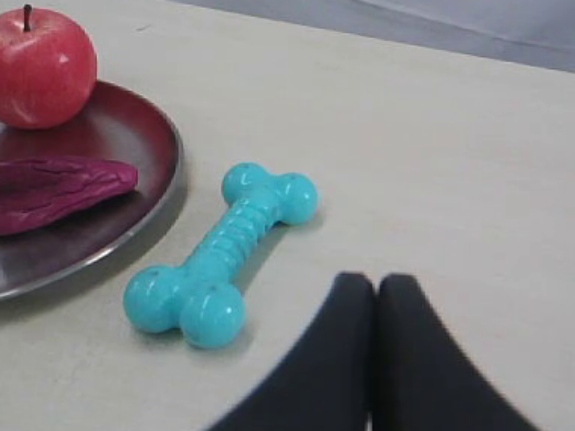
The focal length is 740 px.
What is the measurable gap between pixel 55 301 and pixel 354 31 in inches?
31.48

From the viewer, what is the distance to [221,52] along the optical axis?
0.664 meters

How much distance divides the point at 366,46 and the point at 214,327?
400 mm

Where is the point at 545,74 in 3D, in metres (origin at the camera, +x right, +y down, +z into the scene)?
(0.231, -0.125, 0.644)

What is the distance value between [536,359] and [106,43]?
468 mm

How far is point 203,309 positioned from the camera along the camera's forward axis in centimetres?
36.2

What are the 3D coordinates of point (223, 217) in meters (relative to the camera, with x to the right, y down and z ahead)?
(-0.036, 0.001, 0.425)

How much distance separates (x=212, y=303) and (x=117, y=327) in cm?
5.7

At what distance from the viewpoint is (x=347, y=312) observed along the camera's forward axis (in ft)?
0.331

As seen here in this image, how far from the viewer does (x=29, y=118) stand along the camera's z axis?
0.514m

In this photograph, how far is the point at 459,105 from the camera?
594 millimetres

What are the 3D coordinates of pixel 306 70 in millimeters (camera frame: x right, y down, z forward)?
(16, -126, 638)

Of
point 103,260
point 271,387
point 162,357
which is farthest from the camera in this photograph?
point 103,260

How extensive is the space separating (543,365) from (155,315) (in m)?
0.192

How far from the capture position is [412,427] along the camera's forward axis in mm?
75

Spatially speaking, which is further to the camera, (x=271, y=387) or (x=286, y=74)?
(x=286, y=74)

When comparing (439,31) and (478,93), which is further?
(439,31)

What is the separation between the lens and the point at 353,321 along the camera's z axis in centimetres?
9.8

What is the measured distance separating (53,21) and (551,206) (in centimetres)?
35.6

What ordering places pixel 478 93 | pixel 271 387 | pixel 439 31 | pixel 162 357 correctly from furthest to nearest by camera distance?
1. pixel 439 31
2. pixel 478 93
3. pixel 162 357
4. pixel 271 387

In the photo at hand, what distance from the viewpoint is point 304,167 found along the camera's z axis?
0.512m

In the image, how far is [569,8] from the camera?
97.5 centimetres

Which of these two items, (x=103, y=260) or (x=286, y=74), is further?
(x=286, y=74)
